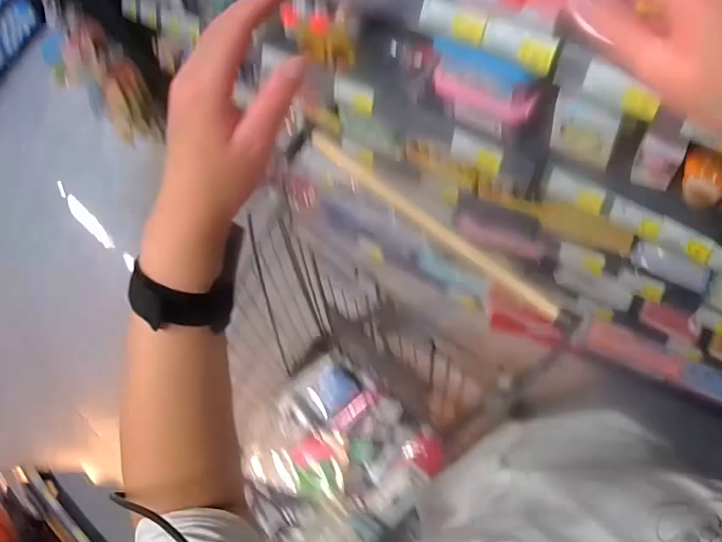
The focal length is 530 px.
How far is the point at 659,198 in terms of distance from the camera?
0.674 meters

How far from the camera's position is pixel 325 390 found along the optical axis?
1122mm

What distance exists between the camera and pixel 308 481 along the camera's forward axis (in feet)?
3.397

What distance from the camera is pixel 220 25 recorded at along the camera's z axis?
26.9 centimetres

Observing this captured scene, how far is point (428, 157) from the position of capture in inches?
36.95

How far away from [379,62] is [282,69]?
2.049 feet

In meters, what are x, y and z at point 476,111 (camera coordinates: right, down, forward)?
(0.152, -0.220, 0.692)

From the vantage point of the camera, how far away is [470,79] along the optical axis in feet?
2.101

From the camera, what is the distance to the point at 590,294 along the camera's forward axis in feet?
3.472

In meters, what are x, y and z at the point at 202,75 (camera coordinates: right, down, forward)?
(-0.093, -0.099, 0.263)

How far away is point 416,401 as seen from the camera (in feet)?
3.544

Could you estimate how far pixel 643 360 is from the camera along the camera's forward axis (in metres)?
1.142

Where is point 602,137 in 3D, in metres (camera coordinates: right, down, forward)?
(0.310, -0.179, 0.620)
